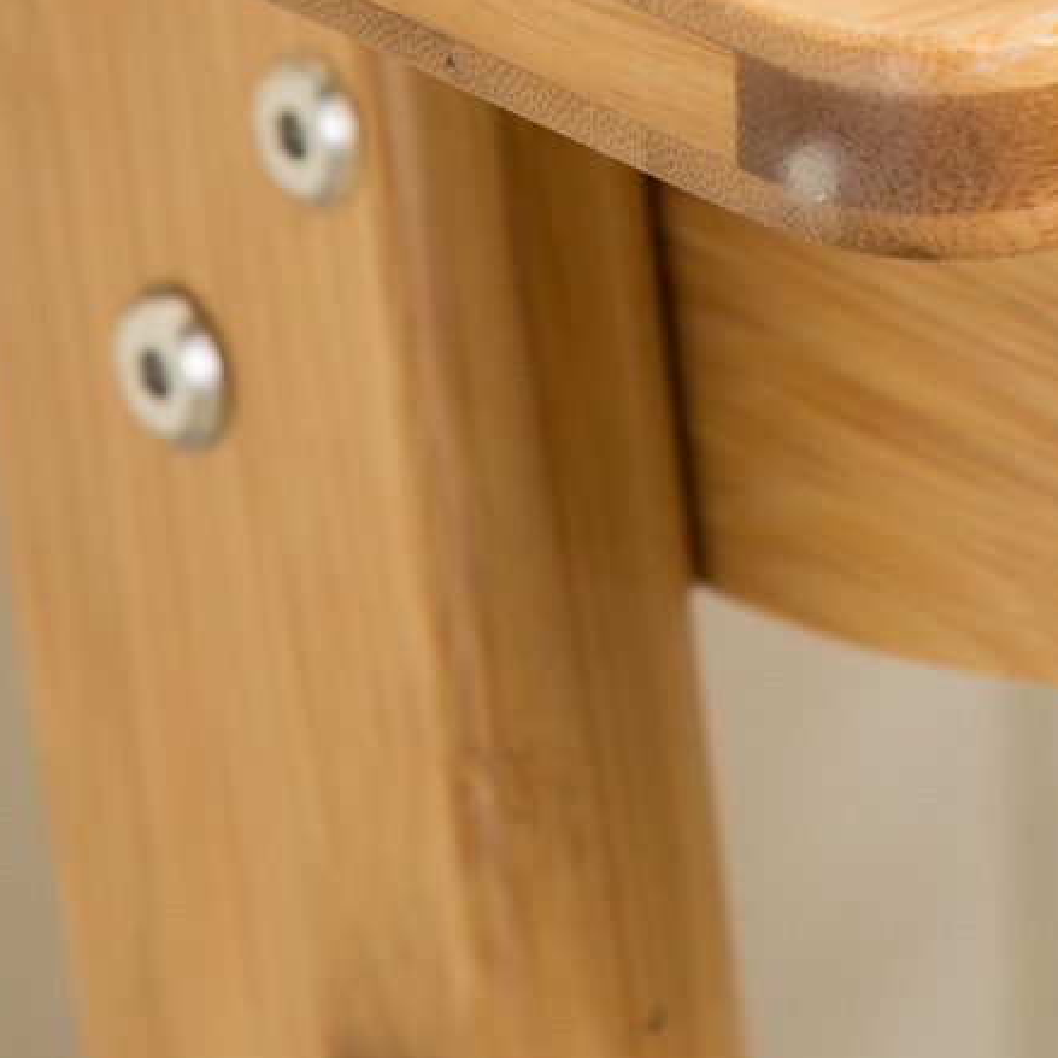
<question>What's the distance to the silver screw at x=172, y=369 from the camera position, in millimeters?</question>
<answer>393</answer>
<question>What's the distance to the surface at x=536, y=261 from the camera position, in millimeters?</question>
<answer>376</answer>
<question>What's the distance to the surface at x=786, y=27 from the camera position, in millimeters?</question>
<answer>275</answer>
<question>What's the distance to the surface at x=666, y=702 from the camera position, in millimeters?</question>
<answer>401</answer>
